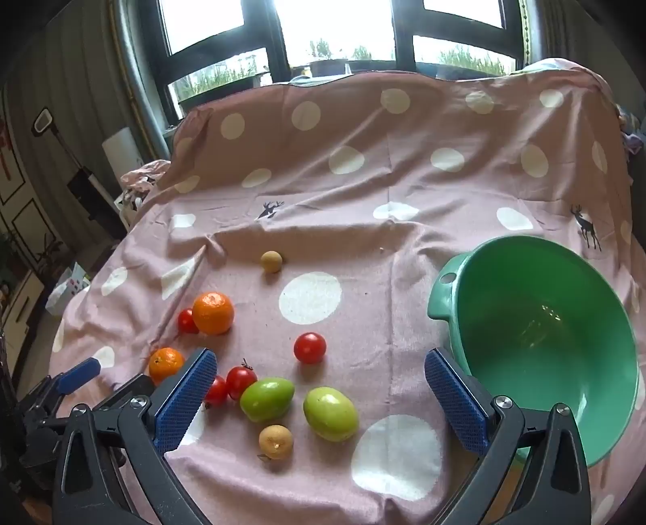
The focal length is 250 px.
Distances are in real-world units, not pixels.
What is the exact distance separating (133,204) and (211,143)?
1.008 feet

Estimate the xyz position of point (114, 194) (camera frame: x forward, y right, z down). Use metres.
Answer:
(0.911, -1.083, -0.430)

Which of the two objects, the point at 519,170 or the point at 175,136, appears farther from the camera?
the point at 175,136

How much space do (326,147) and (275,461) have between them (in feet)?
1.680

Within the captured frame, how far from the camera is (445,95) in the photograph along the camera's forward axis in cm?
39.4

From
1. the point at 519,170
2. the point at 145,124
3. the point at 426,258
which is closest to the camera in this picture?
the point at 426,258

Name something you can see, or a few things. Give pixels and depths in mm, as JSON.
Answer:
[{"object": "green bowl", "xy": [525, 303], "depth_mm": 194}]

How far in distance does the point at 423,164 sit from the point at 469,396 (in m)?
0.437

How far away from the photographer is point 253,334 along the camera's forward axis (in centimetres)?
24.6

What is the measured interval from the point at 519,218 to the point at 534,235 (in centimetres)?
4.7

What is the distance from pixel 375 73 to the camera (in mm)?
416

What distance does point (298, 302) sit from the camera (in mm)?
265

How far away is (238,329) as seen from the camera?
25.2cm

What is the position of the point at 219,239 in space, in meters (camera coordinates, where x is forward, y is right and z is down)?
(0.328, -0.144, -0.053)

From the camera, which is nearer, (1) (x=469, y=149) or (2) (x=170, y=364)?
(2) (x=170, y=364)

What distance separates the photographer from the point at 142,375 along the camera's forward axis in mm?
123

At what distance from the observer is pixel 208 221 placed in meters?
0.412

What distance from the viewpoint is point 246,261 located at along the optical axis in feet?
1.053
